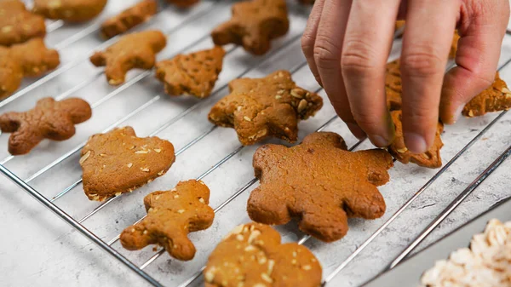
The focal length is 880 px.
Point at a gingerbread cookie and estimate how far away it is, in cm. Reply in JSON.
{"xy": [318, 185], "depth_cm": 37.7}
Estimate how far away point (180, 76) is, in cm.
45.0
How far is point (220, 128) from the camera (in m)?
0.438
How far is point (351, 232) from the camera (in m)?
0.377
